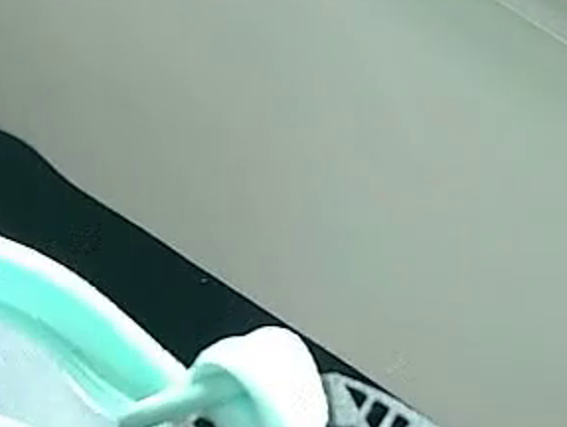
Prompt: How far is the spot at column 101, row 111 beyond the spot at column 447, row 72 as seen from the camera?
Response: 10.9 cm

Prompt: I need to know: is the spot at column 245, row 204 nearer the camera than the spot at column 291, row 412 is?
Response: no

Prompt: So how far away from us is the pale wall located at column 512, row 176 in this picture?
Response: 36.9 cm

